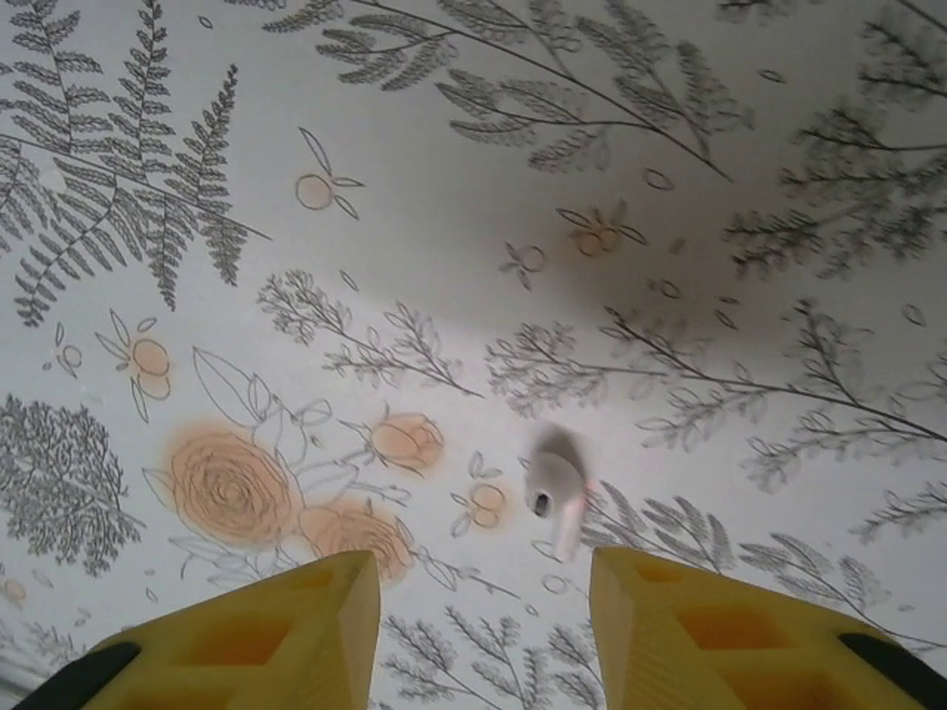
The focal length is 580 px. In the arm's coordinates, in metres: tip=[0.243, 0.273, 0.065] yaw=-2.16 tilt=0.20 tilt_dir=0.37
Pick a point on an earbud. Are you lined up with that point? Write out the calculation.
Earbud: at (555, 494)
Going straight down, the gripper lands at: (517, 428)
Offset right in the image ≈ 0.010 m
Offset up in the image ≈ -0.015 m
Image right, in the arm's axes = (cos(yaw), sin(yaw)) = (cos(-2.16), sin(-2.16)) = (-0.556, -0.831)
Image up, in the arm's axes = (-sin(yaw), cos(yaw)) = (0.831, -0.556)
Move = offset right × image right + offset up × image up = 0.010 × (-0.556, -0.831) + (-0.015) × (0.831, -0.556) = (-0.018, 0.000) m
New position = tip + move = (0.243, 0.273) + (-0.018, 0.000) = (0.225, 0.273) m
Length of the move = √((-0.018)² + 0.000²) = 0.018 m
Lined up (within 0.02 m)? 0.018 < 0.02, so yes
